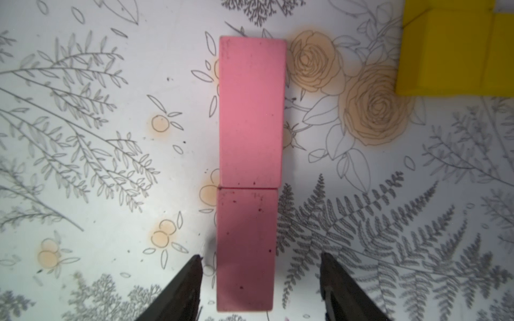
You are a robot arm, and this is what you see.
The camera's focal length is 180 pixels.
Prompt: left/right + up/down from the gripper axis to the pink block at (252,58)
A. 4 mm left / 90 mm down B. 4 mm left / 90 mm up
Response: B.

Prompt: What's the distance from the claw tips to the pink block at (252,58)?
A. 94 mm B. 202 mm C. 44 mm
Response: A.

